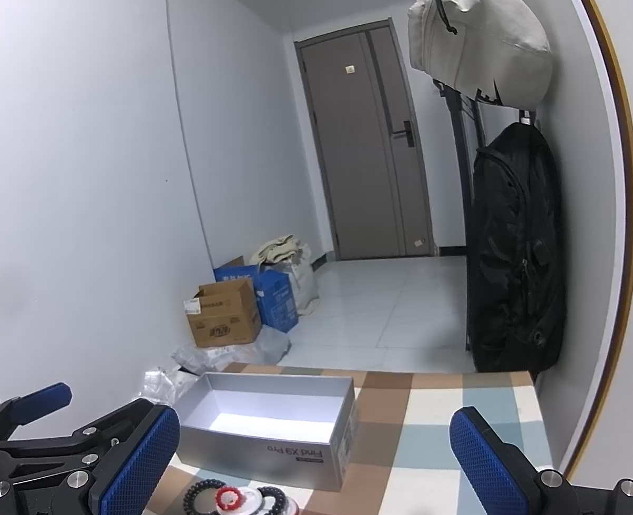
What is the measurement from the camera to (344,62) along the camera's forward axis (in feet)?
7.611

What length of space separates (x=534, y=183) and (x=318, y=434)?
1.490 feet

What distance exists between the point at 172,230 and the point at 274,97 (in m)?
1.432

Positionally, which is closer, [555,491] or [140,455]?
[555,491]

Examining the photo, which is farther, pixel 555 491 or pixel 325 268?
pixel 325 268

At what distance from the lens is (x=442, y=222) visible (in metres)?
2.391

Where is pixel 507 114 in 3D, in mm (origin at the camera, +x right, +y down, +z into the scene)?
(539, -440, 758)

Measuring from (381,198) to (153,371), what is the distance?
6.791 feet

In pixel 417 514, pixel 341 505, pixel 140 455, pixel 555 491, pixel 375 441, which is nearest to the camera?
pixel 555 491

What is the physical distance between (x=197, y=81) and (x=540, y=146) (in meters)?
1.596

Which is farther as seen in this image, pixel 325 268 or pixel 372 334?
pixel 325 268

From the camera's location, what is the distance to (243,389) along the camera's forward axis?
1.128 ft

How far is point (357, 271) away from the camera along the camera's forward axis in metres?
2.376

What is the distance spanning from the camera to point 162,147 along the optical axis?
1240mm

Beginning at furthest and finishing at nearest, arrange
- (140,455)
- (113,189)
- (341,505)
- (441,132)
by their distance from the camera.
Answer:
(441,132)
(113,189)
(341,505)
(140,455)

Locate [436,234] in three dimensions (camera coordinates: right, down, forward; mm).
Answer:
(937, -200, 2441)

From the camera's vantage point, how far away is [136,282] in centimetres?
108.6

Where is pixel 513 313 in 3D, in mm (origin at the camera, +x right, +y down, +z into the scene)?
(314, 77, 443)

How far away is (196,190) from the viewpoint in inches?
56.50

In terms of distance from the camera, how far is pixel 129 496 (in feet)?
0.179

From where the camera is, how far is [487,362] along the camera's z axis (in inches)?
19.69

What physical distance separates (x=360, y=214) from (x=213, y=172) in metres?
1.394

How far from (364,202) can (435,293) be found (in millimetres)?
1112
